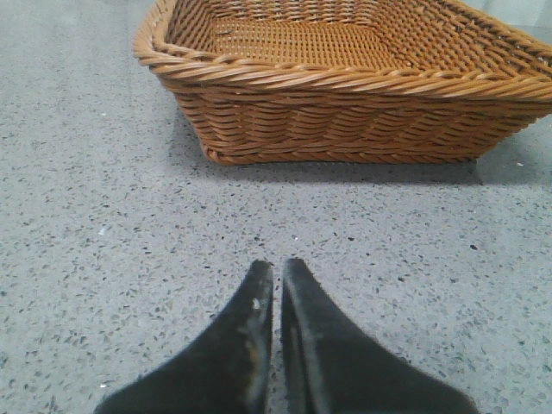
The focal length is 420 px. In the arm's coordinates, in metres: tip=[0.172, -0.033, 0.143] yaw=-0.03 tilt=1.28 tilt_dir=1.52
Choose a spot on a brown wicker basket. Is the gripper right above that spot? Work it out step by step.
Brown wicker basket: pixel (345, 103)
Spot straight below the gripper: (260, 382)
Gap right in the picture ≈ 0.032 m
Gap up in the picture ≈ 0.110 m
Picture right, in the arm's axes = (cos(yaw), sin(yaw)) = (cos(-0.03), sin(-0.03)) = (1.000, -0.030)
Picture up, in the arm's axes = (-sin(yaw), cos(yaw)) = (0.030, 1.000)
Move = gap right × picture right + gap up × picture up = 0.032 × (1.000, -0.030) + 0.110 × (0.030, 1.000) = (0.035, 0.109) m
Target = tip + move = (0.172, -0.033) + (0.035, 0.109) = (0.207, 0.076) m
Distance to move = √(0.035² + 0.109²) = 0.114 m
Lined up (within 0.02 m)? 0.114 ≥ 0.02, so no
